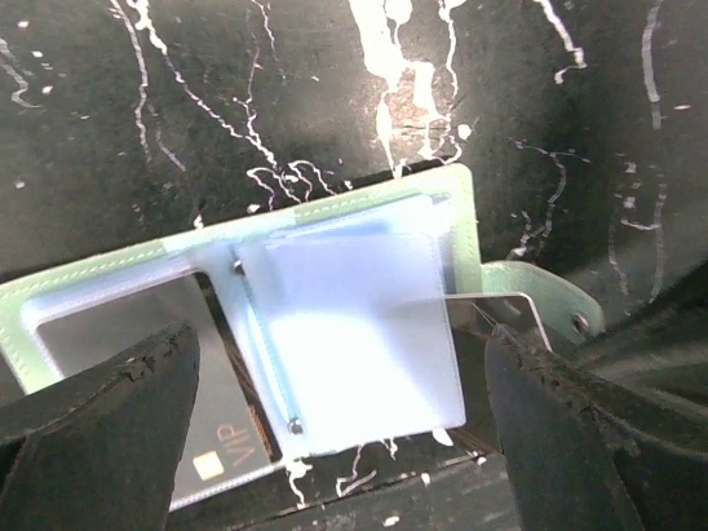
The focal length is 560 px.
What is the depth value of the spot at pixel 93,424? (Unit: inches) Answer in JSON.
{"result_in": 3.4}
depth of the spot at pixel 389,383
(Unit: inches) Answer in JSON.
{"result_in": 8.2}
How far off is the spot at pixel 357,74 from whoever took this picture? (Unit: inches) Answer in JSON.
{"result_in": 6.6}
